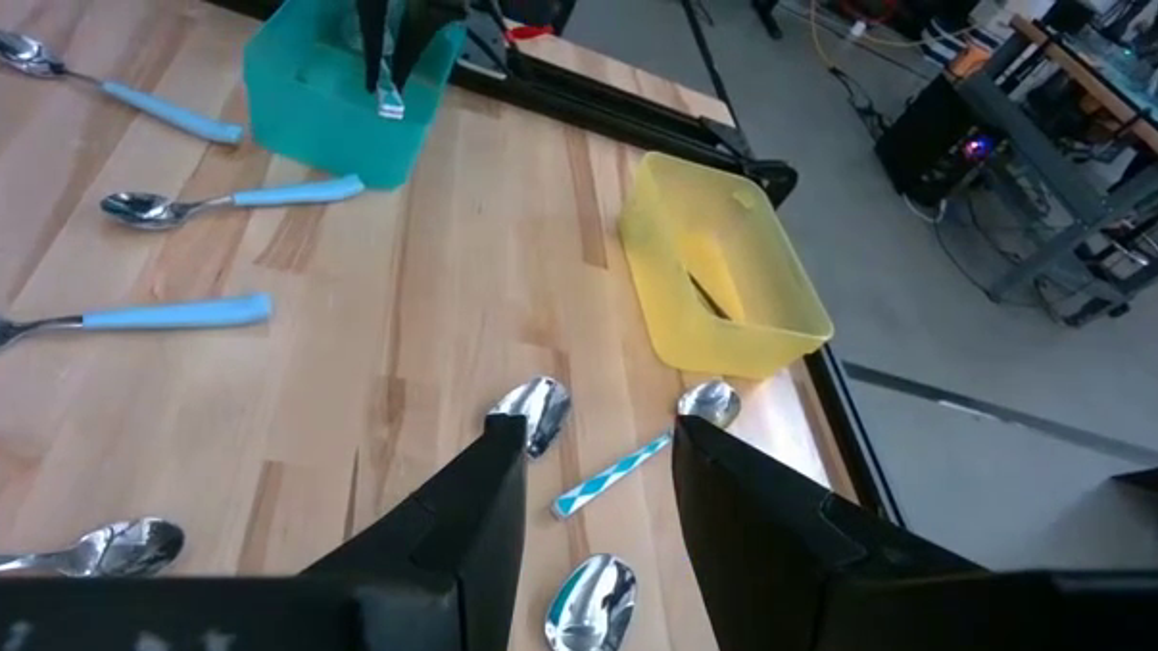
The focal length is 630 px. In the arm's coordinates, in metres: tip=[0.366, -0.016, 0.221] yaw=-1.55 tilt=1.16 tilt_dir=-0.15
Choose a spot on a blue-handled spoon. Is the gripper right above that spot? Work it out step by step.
Blue-handled spoon: pixel (143, 210)
Where the gripper would land: below the picture
Error right in the picture ≈ -0.192 m
Error up in the picture ≈ 0.239 m
Picture right, in the arm's axes = (cos(yaw), sin(yaw)) = (cos(-1.55), sin(-1.55)) = (0.021, -1.000)
Picture up, in the arm's axes = (-sin(yaw), cos(yaw)) = (1.000, 0.021)
Move = error right · picture right + error up · picture up = -0.192 · (0.021, -1.000) + 0.239 · (1.000, 0.021) = (0.235, 0.197) m
Target = tip + move = (0.366, -0.016) + (0.235, 0.197) = (0.601, 0.181) m
Length of the move = √(0.235² + 0.197²) = 0.307 m
Lined up (within 0.02 m)? 0.307 ≥ 0.02, so no
